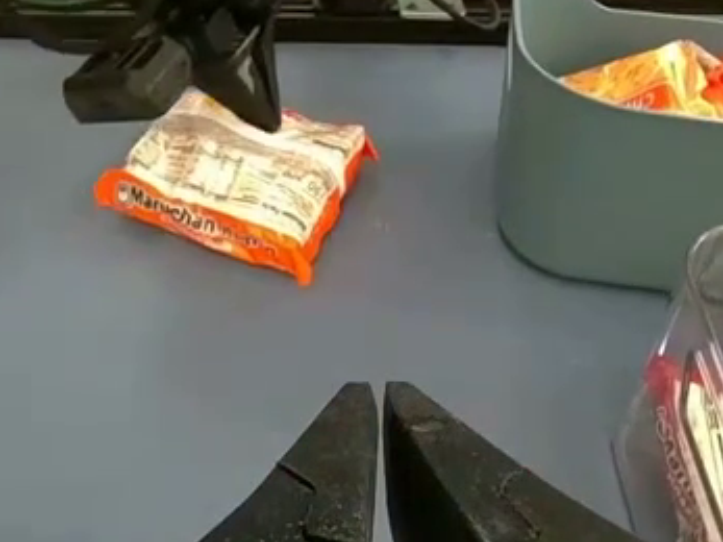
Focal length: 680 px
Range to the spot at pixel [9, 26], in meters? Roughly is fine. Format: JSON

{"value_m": 0.51}

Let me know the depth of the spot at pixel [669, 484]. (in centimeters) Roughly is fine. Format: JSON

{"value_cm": 27}

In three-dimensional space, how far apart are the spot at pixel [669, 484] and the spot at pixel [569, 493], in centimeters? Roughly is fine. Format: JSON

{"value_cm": 4}

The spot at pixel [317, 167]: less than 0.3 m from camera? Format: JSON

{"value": false}

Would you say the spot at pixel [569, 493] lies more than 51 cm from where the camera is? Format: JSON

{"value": false}

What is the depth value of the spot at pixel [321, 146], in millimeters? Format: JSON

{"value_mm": 385}

